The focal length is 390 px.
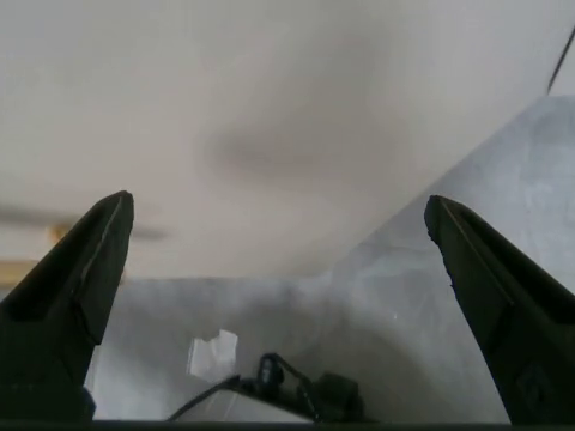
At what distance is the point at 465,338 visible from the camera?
2.034 ft

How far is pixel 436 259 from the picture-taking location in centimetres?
64.1

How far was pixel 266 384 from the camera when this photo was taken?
0.53 meters

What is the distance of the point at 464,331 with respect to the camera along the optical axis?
62.2 centimetres

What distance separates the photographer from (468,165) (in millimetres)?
620
